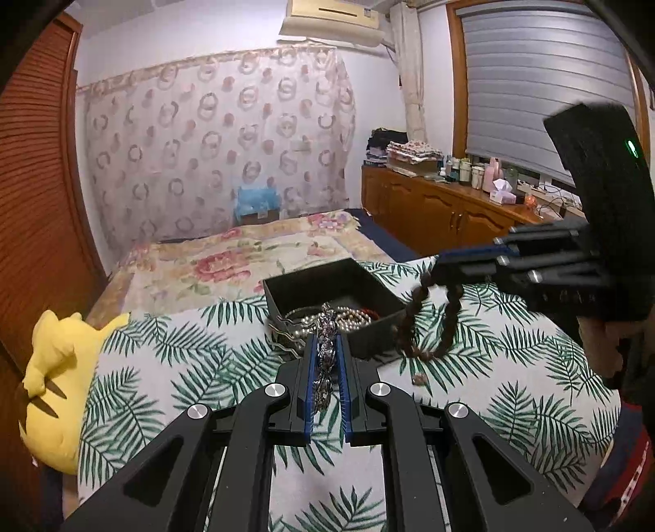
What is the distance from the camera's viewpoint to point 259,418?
6.5 centimetres

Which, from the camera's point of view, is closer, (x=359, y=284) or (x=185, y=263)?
(x=359, y=284)

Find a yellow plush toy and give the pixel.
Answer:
(57, 377)

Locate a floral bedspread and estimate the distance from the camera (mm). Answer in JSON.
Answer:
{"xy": [246, 258], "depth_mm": 1109}

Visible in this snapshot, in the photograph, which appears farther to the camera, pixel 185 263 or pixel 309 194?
pixel 309 194

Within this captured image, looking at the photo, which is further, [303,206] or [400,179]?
[303,206]

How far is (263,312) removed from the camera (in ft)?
1.133

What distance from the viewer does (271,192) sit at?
1.969 m

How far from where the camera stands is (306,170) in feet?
6.563

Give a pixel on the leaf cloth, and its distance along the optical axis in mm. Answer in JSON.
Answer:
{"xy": [512, 368], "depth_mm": 239}

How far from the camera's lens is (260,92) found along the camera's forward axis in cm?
154.2

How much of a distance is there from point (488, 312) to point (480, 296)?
40 mm

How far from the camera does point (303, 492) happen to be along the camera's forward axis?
14.9 centimetres

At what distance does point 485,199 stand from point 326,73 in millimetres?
1627

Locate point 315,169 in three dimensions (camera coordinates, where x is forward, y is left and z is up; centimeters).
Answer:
(201.6, 9.8, 93.6)

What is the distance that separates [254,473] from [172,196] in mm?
2136

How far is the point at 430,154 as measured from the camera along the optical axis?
156.6 cm

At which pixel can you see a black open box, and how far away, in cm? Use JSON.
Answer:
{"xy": [371, 289], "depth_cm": 32.3}

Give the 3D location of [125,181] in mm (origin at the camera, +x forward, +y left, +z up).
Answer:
(1404, 1604, 773)

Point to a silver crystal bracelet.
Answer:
(326, 360)

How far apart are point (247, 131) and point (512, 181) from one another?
76.97 inches

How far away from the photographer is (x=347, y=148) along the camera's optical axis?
6.649 feet
